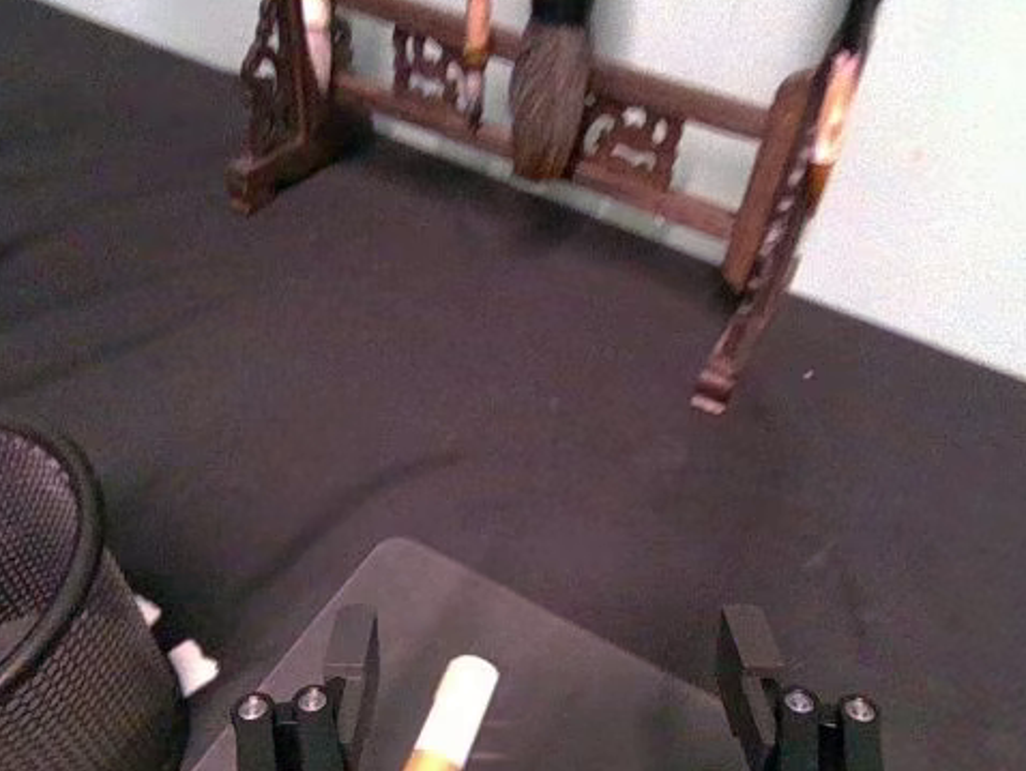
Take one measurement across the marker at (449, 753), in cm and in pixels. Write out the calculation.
True span ~ 1.4 cm
Edge pixels: (418, 740), (467, 761)
Apparent span = sqrt((467 - 418)**2 + (761 - 740)**2) = 53 px
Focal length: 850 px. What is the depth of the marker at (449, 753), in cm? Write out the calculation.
Distance = focal length * true span / apparent span = 850 * 1.4 / 53 = 22.5 cm
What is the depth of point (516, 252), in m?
0.417
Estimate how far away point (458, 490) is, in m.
0.308
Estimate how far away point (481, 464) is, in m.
0.318
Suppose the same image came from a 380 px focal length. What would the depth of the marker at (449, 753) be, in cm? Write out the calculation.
Distance = focal length * true span / apparent span = 380 * 1.4 / 53 = 10.0 cm
